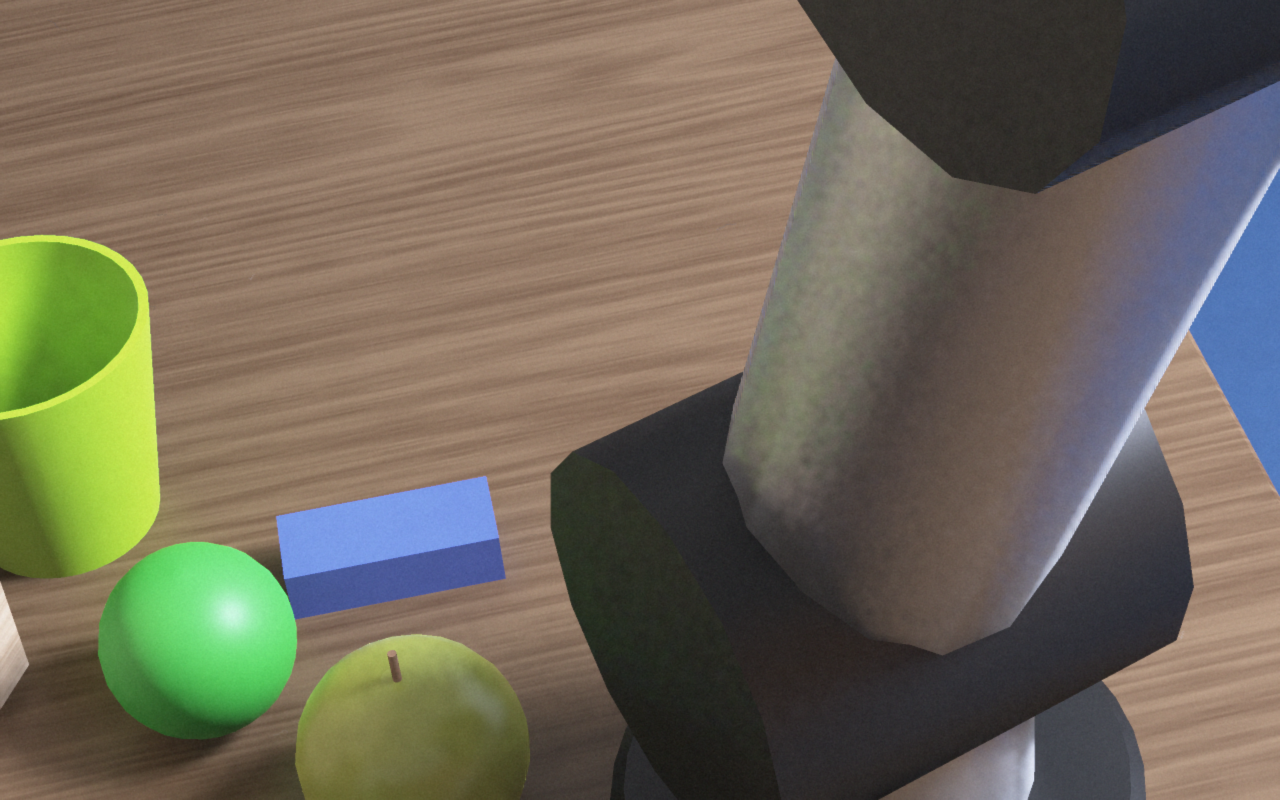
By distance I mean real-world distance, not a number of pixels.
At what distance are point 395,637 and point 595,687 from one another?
7.7 cm

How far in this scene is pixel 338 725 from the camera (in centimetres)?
76.3

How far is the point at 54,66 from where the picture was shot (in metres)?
1.093

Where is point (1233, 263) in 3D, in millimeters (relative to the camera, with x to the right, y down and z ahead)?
(412, -95, 1986)

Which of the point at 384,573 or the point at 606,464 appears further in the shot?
the point at 384,573

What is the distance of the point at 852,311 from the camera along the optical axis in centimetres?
54.7

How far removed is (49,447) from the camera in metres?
0.842

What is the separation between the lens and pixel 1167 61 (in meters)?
0.396

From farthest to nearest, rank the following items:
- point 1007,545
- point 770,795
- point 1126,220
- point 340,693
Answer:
1. point 340,693
2. point 770,795
3. point 1007,545
4. point 1126,220

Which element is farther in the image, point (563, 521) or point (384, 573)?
point (384, 573)

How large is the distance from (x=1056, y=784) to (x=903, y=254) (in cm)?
27.2

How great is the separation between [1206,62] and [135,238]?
66.1 centimetres

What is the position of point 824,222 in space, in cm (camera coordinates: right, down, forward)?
(3.5, -3.4, 54.3)

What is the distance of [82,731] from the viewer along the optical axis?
842mm

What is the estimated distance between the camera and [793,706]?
0.639 meters

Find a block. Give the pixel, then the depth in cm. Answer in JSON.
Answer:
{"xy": [390, 547], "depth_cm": 86.2}

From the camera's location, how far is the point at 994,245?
0.501 metres

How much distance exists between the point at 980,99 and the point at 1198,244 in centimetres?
9.3
